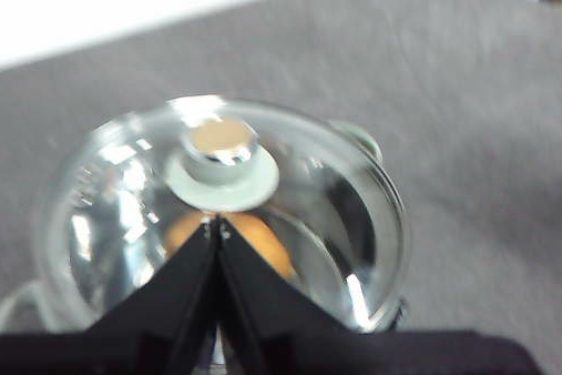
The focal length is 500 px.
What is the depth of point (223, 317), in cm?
11.0
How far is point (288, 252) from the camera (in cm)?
41.8
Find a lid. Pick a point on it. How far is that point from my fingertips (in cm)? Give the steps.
Where the fingertips would meet: at (215, 235), depth ≈ 13.3 cm
Lid: at (309, 196), depth ≈ 41.5 cm
Forward = object depth - fingertip depth = 41.5 - 13.3 = 28.2 cm
Right of the fingertips ≈ 7.8 cm
Down from the fingertips ≈ 2.5 cm
Total distance = sqrt(forward^2 + right^2 + down^2) = sqrt(28.2^2 + 7.8^2 + 2.5^2) = 29.4 cm
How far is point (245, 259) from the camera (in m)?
0.10
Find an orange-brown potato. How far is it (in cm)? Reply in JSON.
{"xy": [253, 227], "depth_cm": 35.1}
